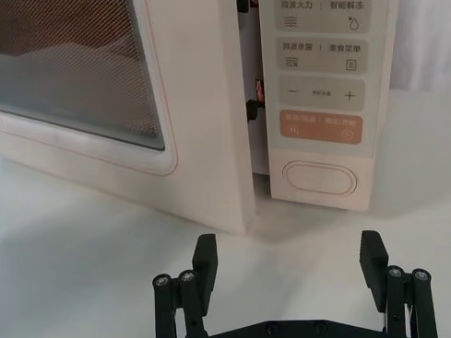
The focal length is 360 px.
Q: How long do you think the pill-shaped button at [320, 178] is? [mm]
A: 56 mm end to end.
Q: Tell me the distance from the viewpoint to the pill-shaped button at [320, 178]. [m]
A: The pill-shaped button at [320, 178] sits about 0.278 m away.
